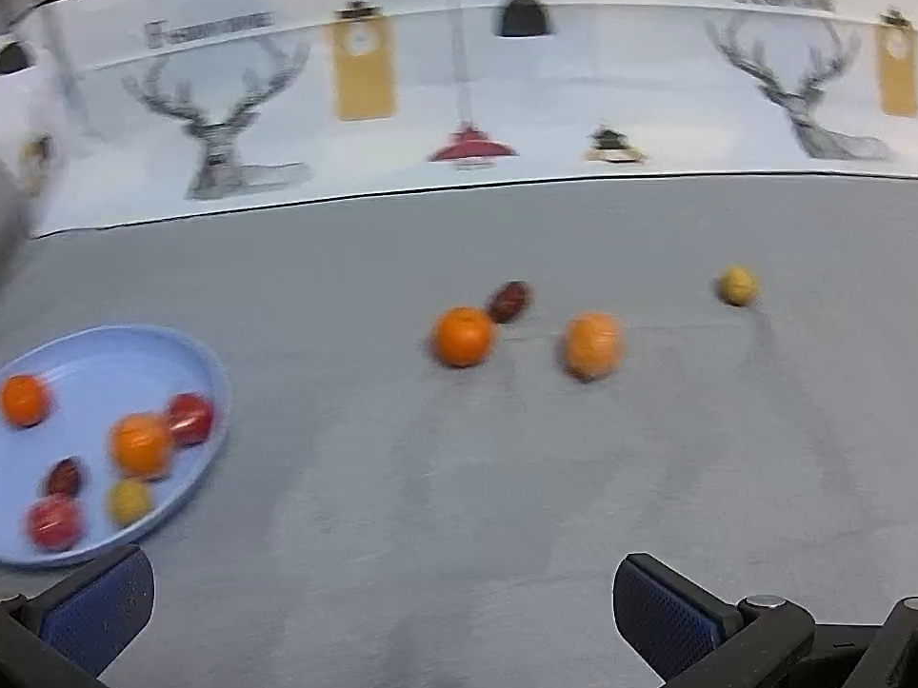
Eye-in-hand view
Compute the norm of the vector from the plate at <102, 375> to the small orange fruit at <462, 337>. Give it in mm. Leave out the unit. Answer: 240
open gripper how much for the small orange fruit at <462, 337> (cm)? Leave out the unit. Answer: 3.8
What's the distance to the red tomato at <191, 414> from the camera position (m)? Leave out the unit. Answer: 0.397
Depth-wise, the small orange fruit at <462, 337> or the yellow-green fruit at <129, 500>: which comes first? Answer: yellow-green fruit
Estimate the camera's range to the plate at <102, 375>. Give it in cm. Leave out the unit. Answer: 45.4
